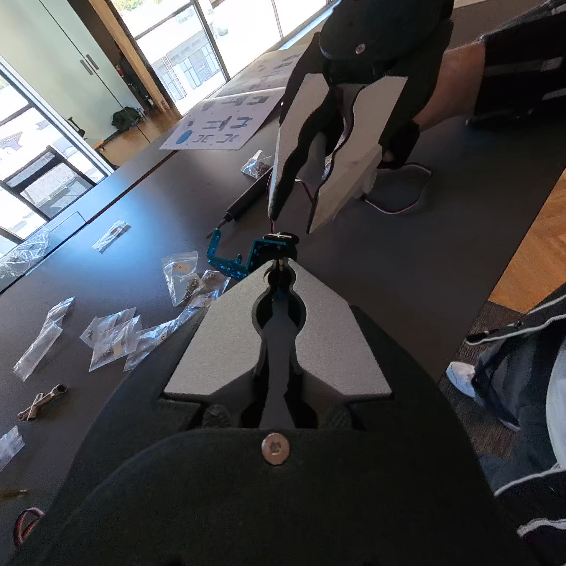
Q1. Has the point at column 2, row 349 got more than 29 inches of space between it and the camera?
A1. Nope.

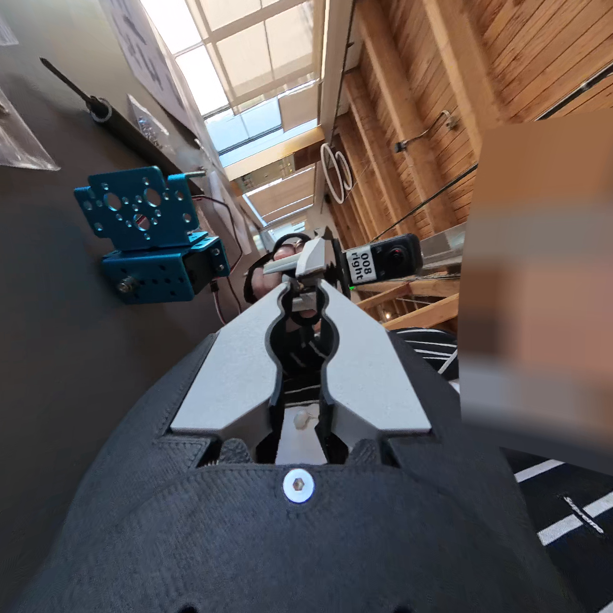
Q2. Has the point at column 79, row 270 got more than 9 inches of space between it and the camera?
A2. Nope.

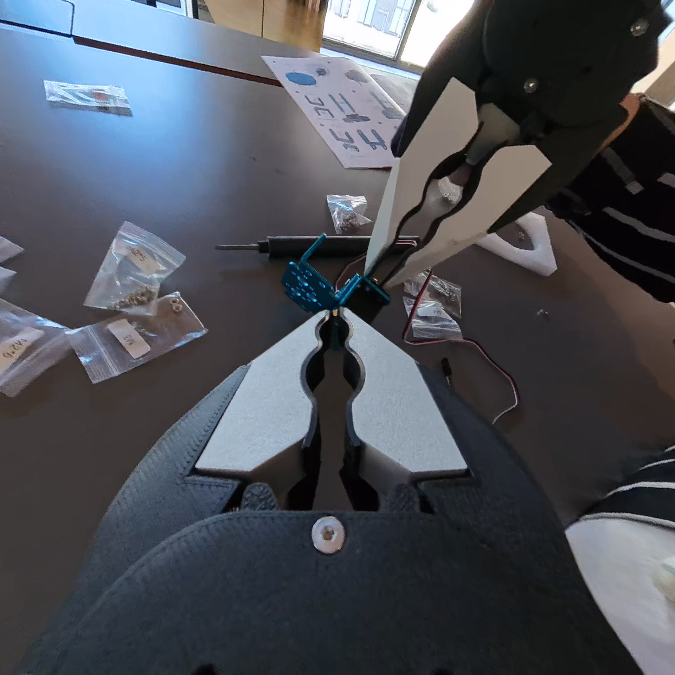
Q3. Has the point at column 262, row 130 got more than 6 inches of space between it and the camera?
A3. Yep.

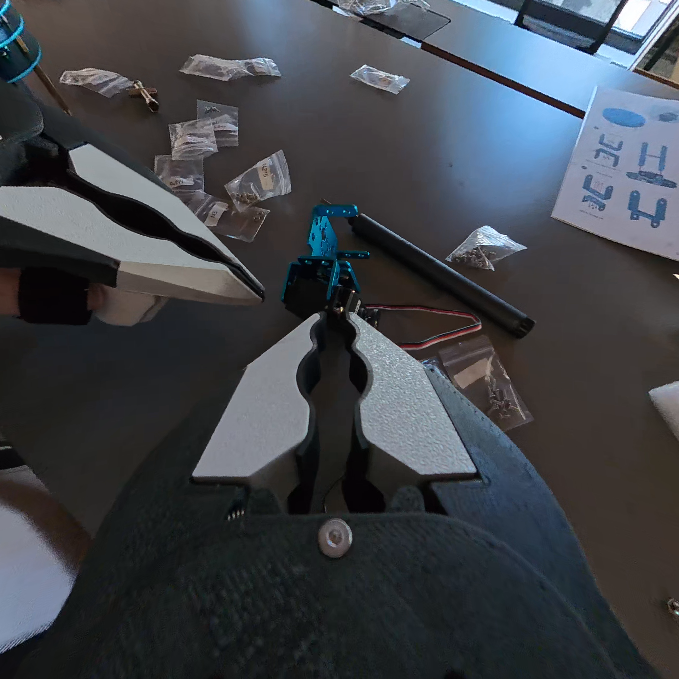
Q4. Has the point at column 358, row 429 got more than 4.4 inches of space between it and the camera?
A4. Nope.

